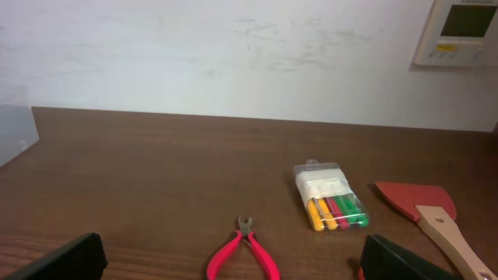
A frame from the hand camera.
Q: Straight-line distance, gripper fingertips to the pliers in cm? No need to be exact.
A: Approximately 22 cm.
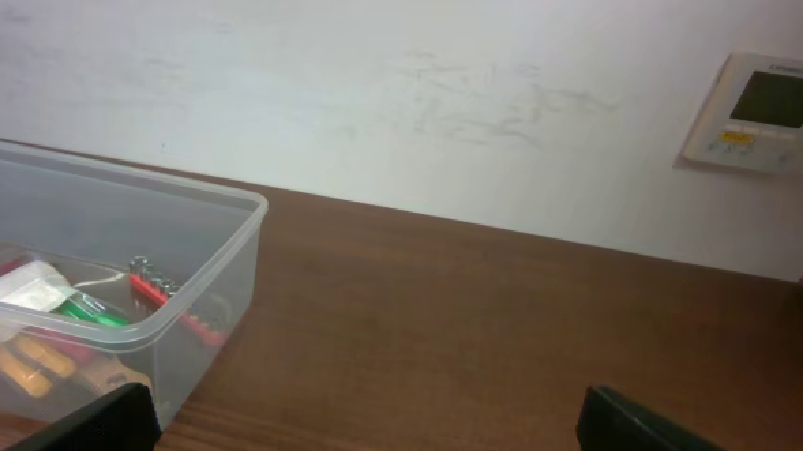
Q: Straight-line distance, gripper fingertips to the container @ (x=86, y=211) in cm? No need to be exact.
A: Approximately 39 cm.
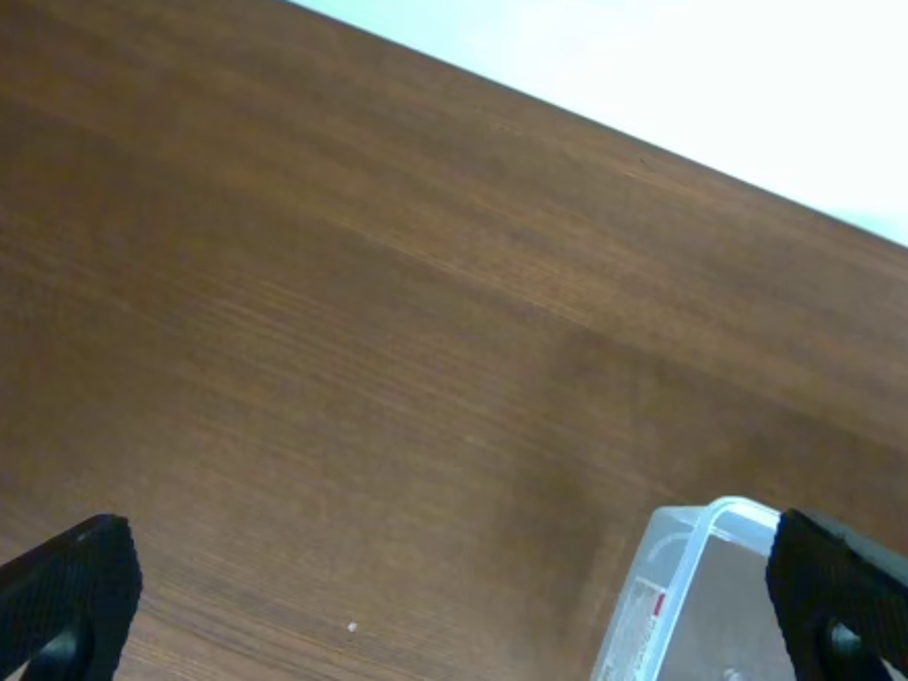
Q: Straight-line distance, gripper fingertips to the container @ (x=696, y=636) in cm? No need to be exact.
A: Approximately 40 cm.
